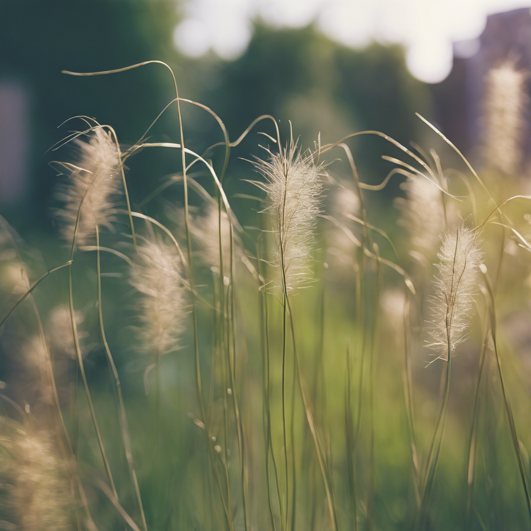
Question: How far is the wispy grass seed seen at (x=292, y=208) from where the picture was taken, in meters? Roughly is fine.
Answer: 0.21 m

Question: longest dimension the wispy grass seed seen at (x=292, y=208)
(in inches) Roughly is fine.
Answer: 3 in

